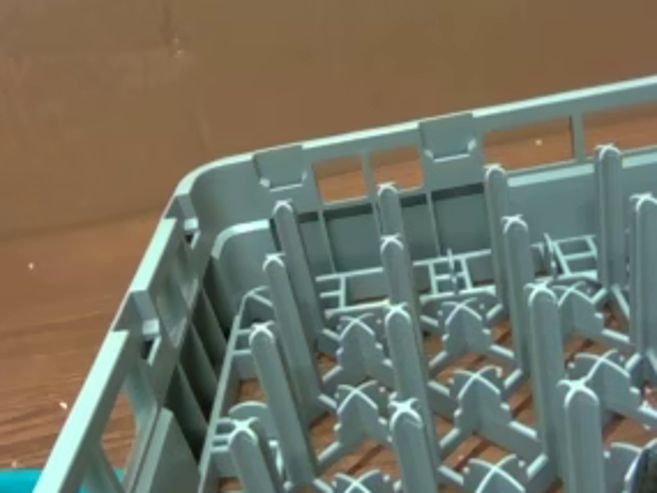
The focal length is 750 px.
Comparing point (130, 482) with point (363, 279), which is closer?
point (130, 482)

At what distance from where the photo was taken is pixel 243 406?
0.370 metres

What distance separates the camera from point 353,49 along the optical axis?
0.580 meters

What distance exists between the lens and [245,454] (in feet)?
0.823

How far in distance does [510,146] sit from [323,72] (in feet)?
0.526

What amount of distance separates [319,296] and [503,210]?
11.4cm

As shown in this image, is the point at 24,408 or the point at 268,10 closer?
the point at 24,408

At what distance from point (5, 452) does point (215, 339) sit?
0.437 ft

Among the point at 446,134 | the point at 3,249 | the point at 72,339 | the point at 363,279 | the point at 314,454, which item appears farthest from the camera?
the point at 3,249

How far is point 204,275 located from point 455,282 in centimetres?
14.0

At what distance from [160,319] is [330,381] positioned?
101mm

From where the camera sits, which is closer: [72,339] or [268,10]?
[72,339]

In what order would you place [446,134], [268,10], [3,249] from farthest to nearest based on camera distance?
[3,249] → [268,10] → [446,134]

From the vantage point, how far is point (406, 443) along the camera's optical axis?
241mm

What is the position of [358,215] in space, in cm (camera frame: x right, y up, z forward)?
(1.7, 1.9, 43.9)

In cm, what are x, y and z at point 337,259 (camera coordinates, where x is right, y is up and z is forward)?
(0.5, -0.7, 45.1)

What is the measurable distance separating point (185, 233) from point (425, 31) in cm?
28.1

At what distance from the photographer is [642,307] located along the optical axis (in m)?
0.349

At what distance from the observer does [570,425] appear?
231 millimetres

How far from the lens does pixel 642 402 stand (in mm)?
330

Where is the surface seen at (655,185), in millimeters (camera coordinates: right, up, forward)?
(177, 34, 416)

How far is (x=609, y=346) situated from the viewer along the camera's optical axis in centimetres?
36.5

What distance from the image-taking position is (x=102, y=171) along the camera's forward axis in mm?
637
